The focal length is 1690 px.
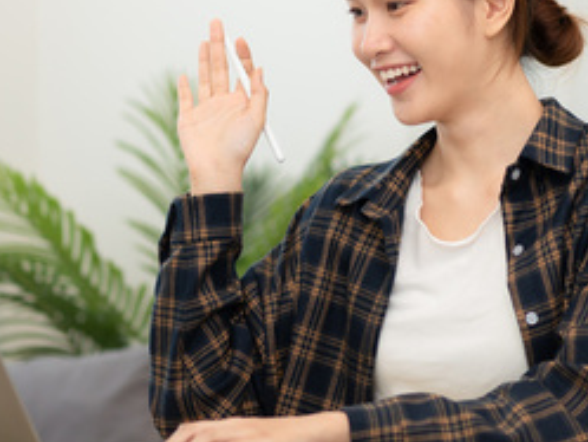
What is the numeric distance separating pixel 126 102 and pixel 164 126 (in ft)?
1.09

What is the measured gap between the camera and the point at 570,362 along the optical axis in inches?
59.5

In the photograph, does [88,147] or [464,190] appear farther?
[88,147]

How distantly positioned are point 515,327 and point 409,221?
19cm

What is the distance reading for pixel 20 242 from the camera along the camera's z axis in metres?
3.51

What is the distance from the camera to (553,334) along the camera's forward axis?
1732 mm

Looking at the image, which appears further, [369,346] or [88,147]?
[88,147]

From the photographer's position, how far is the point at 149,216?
3620mm

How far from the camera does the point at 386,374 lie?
6.02 feet

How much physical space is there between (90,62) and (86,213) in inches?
13.0

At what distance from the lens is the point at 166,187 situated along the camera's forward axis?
3.54m

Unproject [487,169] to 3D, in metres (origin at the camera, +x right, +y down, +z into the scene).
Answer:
(0.22, -0.06, 1.88)

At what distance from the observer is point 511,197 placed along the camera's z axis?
1.79 m

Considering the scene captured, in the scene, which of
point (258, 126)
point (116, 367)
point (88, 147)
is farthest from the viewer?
point (88, 147)

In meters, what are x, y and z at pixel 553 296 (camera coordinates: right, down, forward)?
(0.27, 0.08, 1.73)

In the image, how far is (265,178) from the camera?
11.0ft

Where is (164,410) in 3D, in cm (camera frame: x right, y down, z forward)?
(-14, 20, 180)

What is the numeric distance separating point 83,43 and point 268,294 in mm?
1920

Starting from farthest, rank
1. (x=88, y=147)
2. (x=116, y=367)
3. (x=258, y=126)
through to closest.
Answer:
(x=88, y=147)
(x=116, y=367)
(x=258, y=126)

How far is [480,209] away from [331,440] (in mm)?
499

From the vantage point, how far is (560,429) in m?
1.48

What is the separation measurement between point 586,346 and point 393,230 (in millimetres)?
379

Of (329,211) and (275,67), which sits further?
(275,67)
